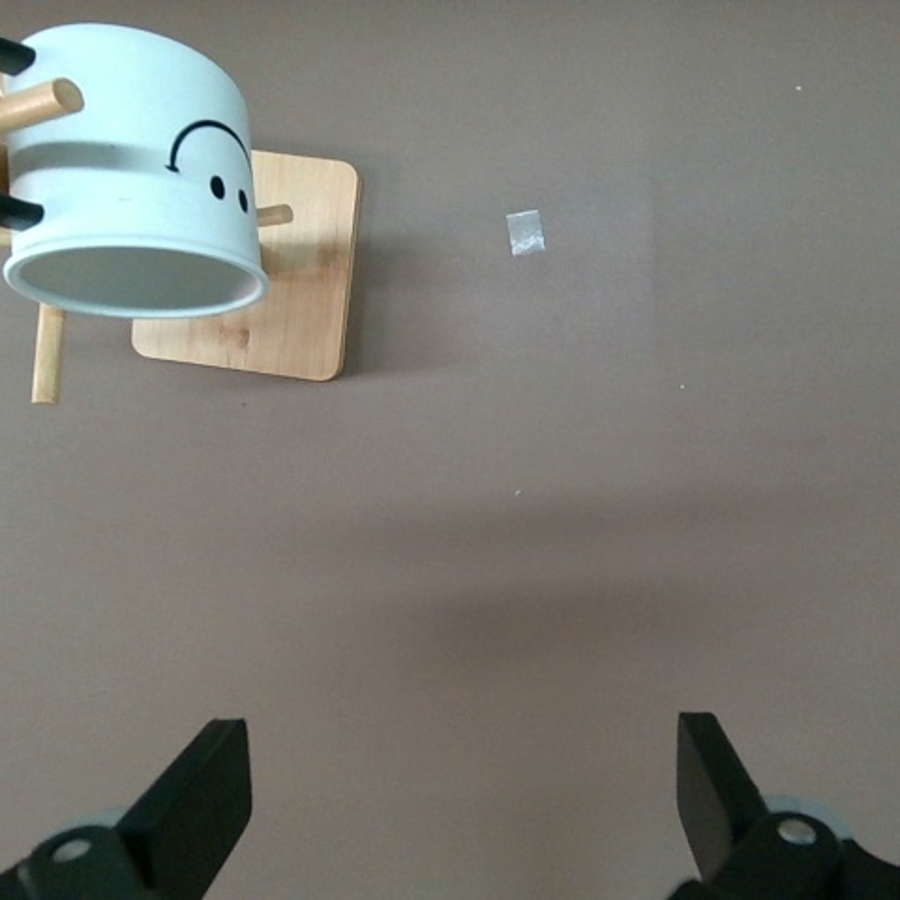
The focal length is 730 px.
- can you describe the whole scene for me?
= a pale blue mug with a simple black face on it hangs upside down on a wooden rack with a square base, over at the upper left. the rest is mostly a plain brownish-grey surface with a small shiny, pale scrap on it. two black gripper fingers poke in from the bottom corners.
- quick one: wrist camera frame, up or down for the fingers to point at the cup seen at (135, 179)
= up
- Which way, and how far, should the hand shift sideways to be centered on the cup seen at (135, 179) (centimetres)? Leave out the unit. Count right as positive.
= -12.5
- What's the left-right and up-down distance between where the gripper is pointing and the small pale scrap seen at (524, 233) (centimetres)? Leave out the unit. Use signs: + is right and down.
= 1.7, -19.4
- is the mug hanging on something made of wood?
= yes, it's hanging on a wooden rack with pegs.
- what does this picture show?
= it shows a gripper's view of a brownish-grey surface with a light blue mug on a wooden stand in the upper left.
